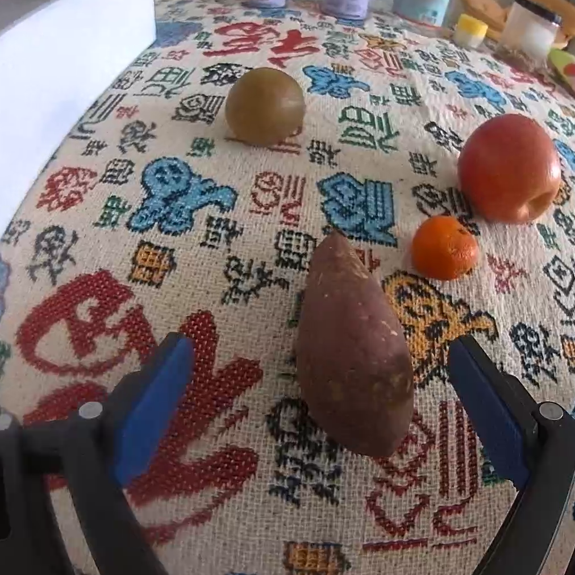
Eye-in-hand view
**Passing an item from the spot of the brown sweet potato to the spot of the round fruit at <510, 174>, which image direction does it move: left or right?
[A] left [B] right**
[B] right

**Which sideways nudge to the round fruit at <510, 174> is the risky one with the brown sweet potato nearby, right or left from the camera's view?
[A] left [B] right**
[A] left

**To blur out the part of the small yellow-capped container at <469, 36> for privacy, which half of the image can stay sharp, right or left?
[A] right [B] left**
[B] left

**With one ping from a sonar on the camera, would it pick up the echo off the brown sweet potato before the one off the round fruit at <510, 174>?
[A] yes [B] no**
[A] yes

